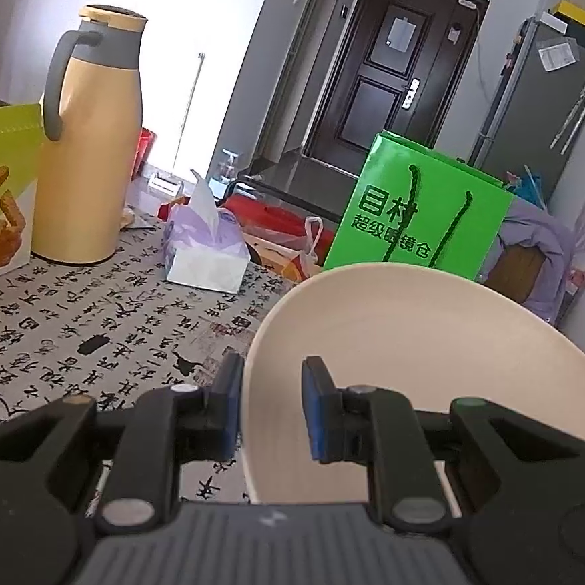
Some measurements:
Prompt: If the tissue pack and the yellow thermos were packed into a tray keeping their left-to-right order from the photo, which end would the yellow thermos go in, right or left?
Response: Left

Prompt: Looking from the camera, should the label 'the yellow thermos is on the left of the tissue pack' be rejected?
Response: No

